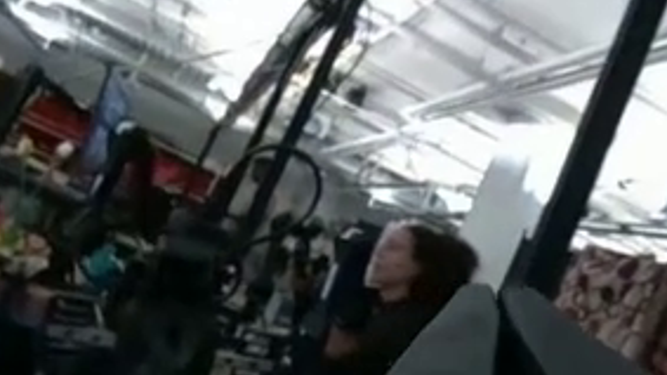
Q1. Does pixel column 555, row 50 appear closer to the camera than pixel column 57, row 251 in this picture?
A) No B) Yes
A1. A

Q2. Camera-to-pixel column 210, row 140 range?
A) 18.7 ft B) 12.3 ft
A2. A

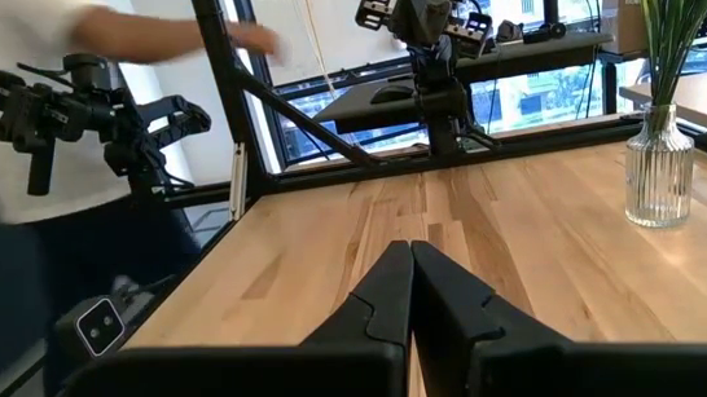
Q3. Does pixel column 161, row 340 appear closer to the camera than pixel column 271, row 214 in this picture?
A) Yes B) No
A3. A

Q4. Camera-to-pixel column 466, row 164 range?
A) 1.4 ft B) 4.4 ft C) 0.8 ft D) 2.5 ft
A4. D

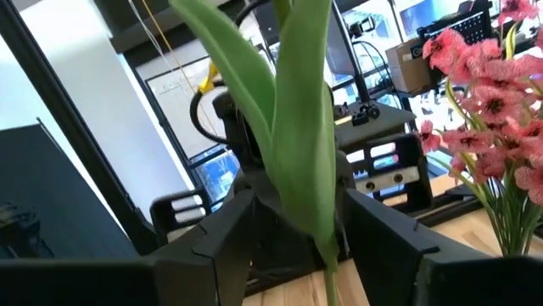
Q5. Does pixel column 479, row 229 appear closer to the camera than pixel column 117, row 50 in this picture?
A) Yes B) No
A5. A

Q6. Camera-to-pixel column 193, row 64 range?
A) 2.0 ft B) 20.4 ft C) 9.4 ft D) 4.3 ft
A6. C

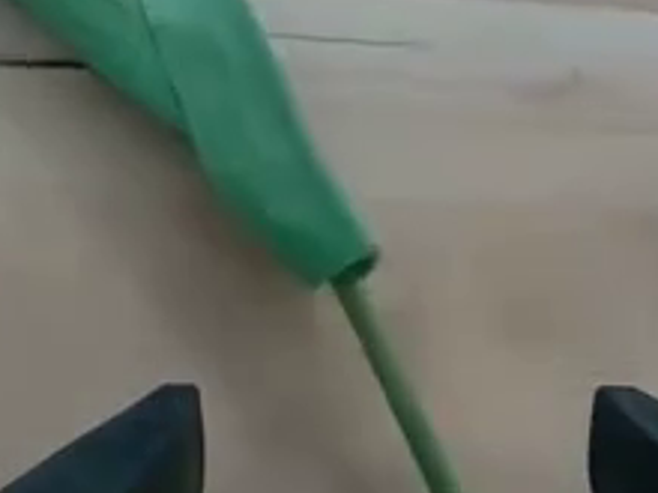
Q7. Camera-to-pixel column 480, row 425 range?
A) 0.5 ft B) 0.9 ft C) 0.3 ft
A7. A

